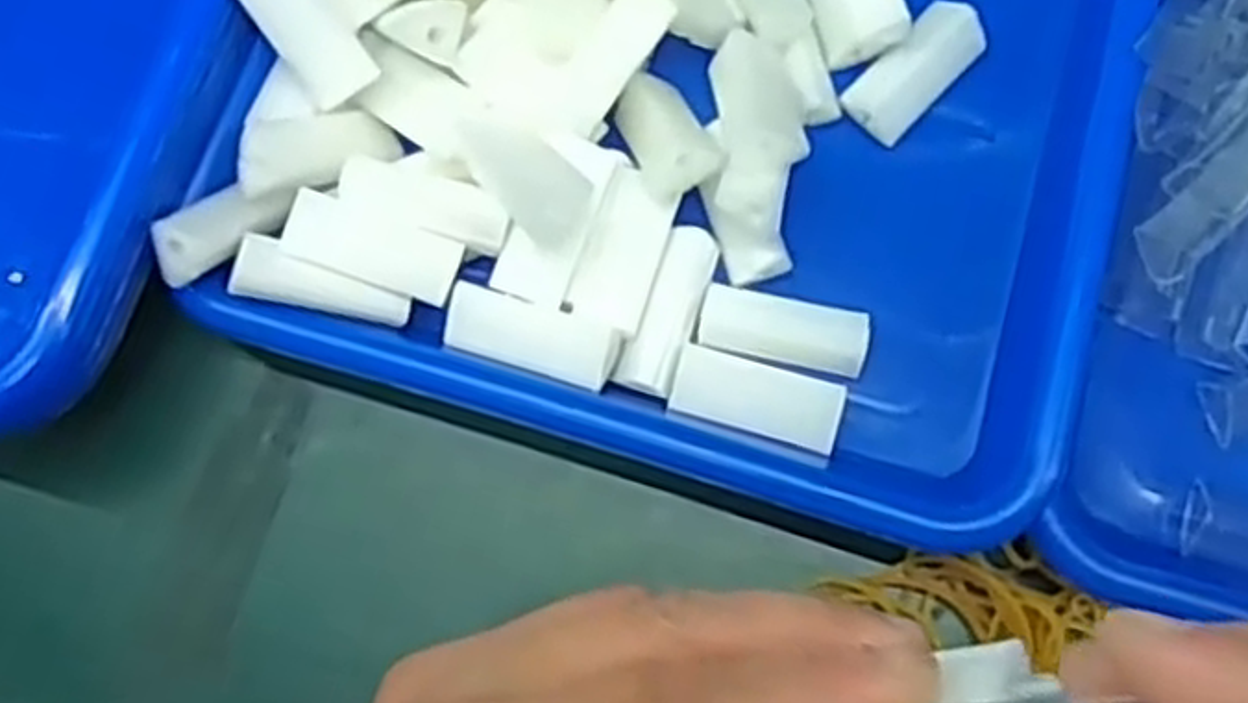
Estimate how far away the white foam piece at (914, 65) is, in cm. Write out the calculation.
Edges: (860, 127), (976, 11)
Real span ≈ 4.9 cm
Apparent span = √((976 - 860)² + (127 - 11)²) = 164 px
Focal length ≈ 1240 px
Depth = focal length × real span / apparent span = 1240 × 4.9 / 164 = 37.0 cm
